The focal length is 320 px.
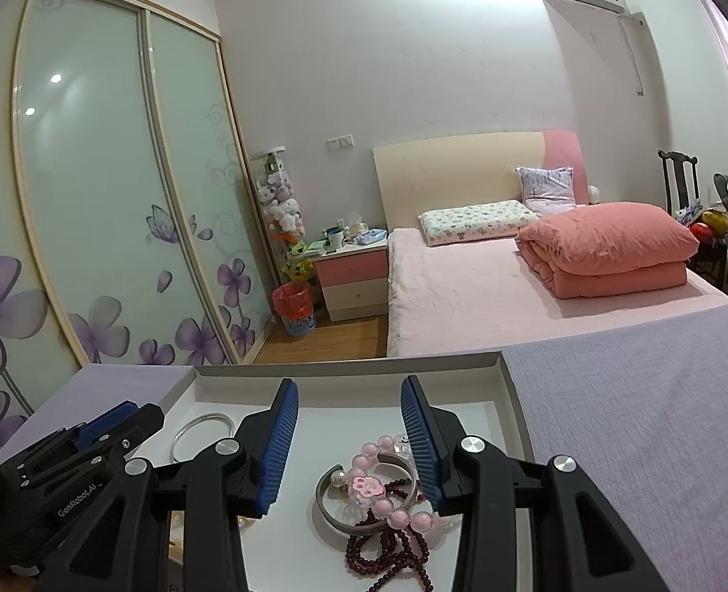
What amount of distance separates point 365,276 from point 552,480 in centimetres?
182.5

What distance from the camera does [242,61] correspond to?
167.9cm

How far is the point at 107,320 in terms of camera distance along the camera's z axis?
84.8 centimetres

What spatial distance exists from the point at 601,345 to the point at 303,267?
188.7 centimetres

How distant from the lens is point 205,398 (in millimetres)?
308

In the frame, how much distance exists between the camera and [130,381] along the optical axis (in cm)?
37.3

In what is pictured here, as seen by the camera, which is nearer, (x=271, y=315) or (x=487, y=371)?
(x=487, y=371)

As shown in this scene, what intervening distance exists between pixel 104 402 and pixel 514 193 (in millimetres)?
2176

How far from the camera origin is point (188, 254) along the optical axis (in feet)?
4.465

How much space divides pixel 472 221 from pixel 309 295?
1.052 m

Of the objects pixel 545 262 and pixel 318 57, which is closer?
pixel 545 262

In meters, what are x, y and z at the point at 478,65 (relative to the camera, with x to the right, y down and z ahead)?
(0.765, -1.506, 1.568)

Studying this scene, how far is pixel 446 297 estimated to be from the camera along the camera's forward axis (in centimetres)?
109.2

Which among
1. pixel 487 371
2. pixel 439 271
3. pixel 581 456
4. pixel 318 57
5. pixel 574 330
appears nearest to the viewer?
pixel 581 456

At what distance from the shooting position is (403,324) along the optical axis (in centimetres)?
98.9

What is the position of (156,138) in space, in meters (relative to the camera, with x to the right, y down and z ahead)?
(-0.968, -0.757, 1.125)

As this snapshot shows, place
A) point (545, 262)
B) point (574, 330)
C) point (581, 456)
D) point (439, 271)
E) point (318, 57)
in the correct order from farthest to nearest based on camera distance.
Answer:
point (318, 57) > point (439, 271) > point (545, 262) > point (574, 330) > point (581, 456)

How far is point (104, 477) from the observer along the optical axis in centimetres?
8.3

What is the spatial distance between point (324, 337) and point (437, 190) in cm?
115.2

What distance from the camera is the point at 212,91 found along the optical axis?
62.08 inches

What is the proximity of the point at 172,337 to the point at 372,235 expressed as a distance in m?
1.253

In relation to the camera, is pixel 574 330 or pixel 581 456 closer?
pixel 581 456

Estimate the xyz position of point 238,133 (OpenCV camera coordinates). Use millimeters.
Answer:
(-862, -1144, 1874)
